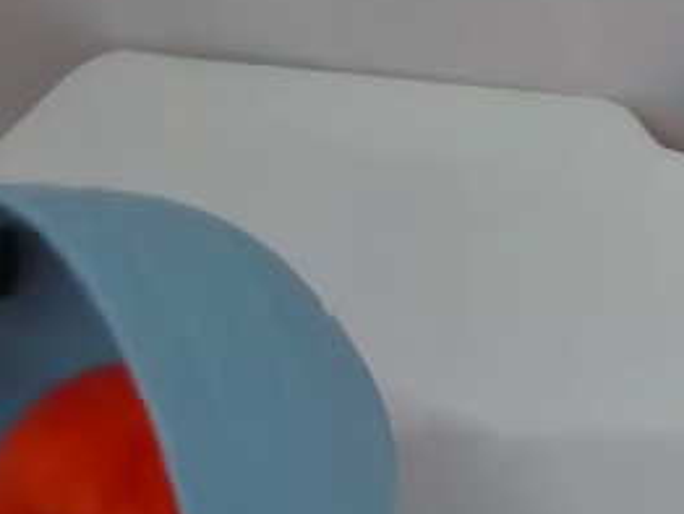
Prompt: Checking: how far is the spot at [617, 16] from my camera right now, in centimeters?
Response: 54.5

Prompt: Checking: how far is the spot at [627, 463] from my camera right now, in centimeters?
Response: 45.1

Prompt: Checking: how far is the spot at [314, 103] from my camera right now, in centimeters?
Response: 70.1

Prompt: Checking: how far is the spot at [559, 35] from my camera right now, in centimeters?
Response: 57.6

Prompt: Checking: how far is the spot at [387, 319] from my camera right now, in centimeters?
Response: 55.9

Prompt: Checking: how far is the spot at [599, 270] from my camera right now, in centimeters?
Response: 51.9

